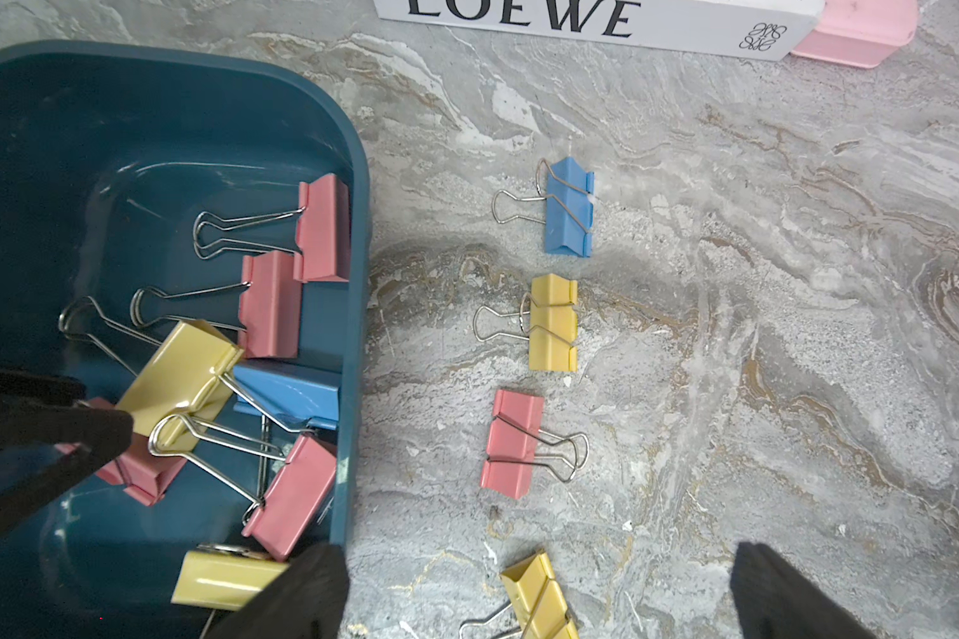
Which way and how far, on each of its three axes, should the hand travel to reach the yellow binder clip at (536, 605) in m?
left 0.00 / down 0.13 / forward 0.08
Determine the left-right offset of the blue clip at (298, 393) from the fingertips. Report lengths in m.
left 0.12
how far forward must the claw go to be level with the blue clip at (298, 393)
Report lengths in m. Digits only.
0.11
